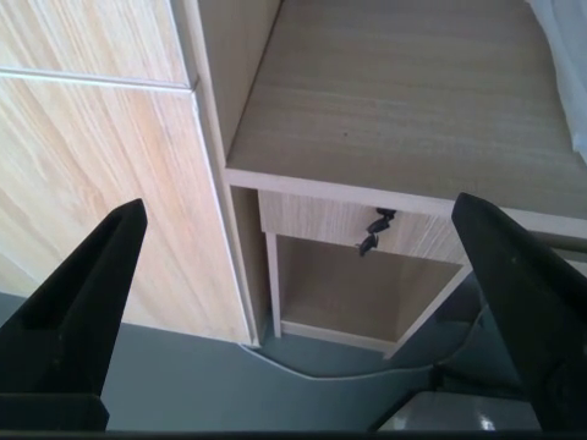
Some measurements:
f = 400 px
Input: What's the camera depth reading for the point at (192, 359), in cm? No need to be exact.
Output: 100 cm
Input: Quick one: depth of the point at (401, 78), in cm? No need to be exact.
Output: 49 cm
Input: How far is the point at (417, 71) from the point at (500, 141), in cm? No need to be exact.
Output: 13 cm
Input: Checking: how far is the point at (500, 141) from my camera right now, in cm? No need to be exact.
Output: 44 cm
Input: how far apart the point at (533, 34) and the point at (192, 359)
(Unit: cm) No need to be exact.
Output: 95 cm
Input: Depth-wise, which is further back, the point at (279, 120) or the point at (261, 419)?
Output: the point at (261, 419)
